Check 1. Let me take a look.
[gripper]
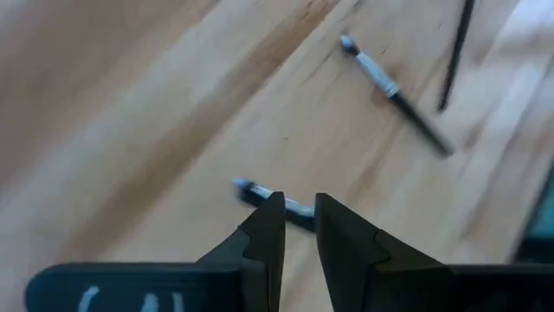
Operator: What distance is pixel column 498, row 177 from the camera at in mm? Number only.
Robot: 280
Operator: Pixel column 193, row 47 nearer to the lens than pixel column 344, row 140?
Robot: Yes.
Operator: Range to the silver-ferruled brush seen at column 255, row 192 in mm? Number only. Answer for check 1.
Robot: 150
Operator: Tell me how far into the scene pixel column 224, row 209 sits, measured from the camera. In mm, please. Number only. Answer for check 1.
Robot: 144
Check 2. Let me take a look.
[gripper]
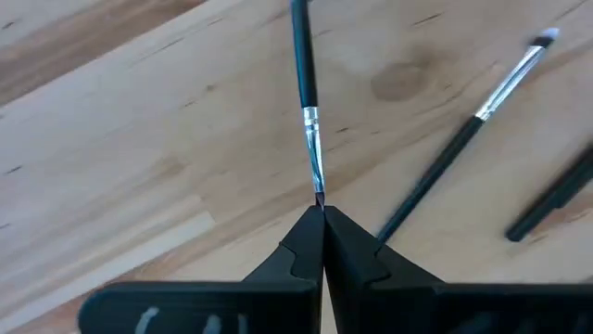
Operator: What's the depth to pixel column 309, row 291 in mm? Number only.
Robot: 35
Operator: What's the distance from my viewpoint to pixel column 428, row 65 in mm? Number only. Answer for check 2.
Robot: 136
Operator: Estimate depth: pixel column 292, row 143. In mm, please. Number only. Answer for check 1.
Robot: 161
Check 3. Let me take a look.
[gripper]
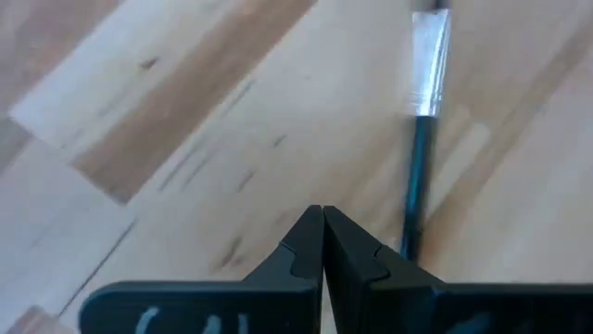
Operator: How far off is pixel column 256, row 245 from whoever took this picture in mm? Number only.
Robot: 111
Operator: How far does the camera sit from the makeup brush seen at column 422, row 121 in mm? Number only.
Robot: 122
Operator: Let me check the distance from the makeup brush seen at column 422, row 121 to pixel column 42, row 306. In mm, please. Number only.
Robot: 151
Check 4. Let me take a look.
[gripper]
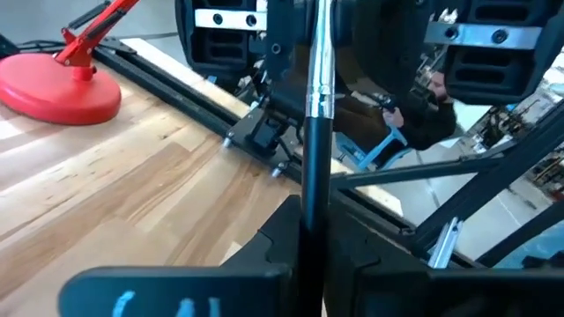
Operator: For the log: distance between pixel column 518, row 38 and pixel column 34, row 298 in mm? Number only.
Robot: 365
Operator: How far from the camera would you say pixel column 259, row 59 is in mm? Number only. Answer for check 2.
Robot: 128
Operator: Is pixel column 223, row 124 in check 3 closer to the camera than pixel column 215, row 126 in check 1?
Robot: Yes.
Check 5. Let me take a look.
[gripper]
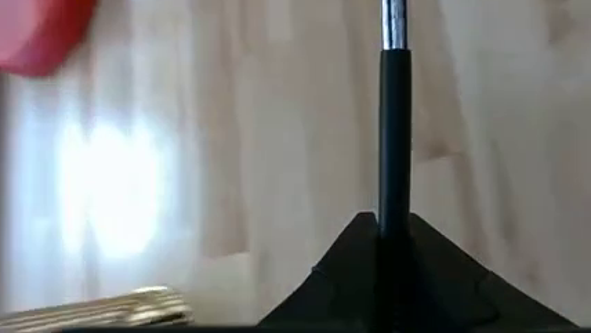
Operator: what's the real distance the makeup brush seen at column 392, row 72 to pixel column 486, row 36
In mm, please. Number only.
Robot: 137
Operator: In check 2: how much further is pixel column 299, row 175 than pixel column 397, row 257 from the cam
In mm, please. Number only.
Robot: 73
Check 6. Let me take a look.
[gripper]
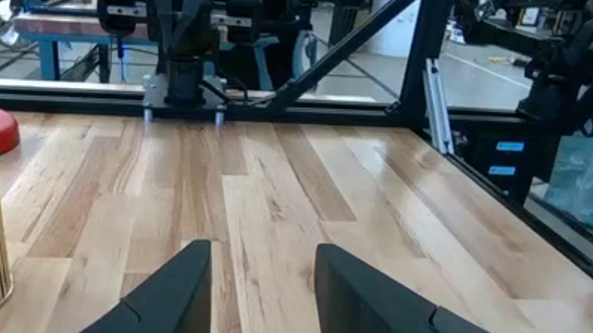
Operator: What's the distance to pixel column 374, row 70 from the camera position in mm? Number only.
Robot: 4951
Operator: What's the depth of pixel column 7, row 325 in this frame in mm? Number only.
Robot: 295
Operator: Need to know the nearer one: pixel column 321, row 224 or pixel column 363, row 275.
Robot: pixel column 363, row 275
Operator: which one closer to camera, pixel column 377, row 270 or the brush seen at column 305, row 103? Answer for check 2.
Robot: pixel column 377, row 270
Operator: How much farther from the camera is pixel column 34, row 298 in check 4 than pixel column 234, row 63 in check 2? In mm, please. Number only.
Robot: 103
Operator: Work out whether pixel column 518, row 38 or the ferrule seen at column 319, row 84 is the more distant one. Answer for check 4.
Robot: pixel column 518, row 38
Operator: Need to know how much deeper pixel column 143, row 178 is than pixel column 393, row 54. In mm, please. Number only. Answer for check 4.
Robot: 252
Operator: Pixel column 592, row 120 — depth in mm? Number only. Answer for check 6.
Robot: 866
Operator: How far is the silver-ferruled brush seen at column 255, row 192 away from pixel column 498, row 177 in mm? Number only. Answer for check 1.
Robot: 267
